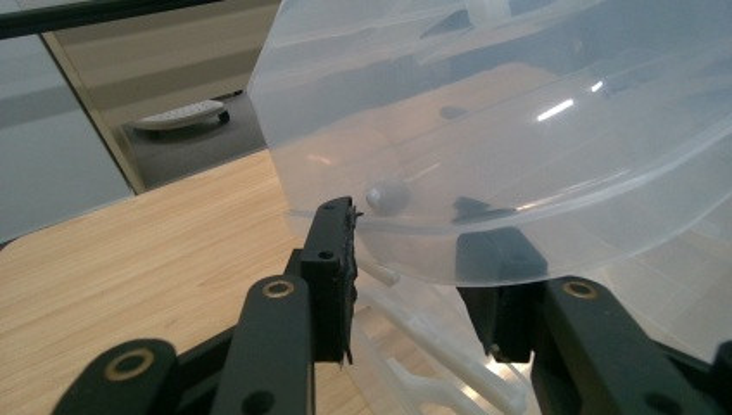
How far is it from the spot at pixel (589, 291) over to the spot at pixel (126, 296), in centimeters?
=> It comes to 35.8cm.
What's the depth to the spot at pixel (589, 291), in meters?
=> 0.071m.
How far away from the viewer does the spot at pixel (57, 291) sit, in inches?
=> It's 13.0in away.
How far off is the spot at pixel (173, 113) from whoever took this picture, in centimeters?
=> The spot at pixel (173, 113) sits about 168.1cm away.
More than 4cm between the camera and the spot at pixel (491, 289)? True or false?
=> True.
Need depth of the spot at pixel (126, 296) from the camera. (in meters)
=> 0.321m, roughly.
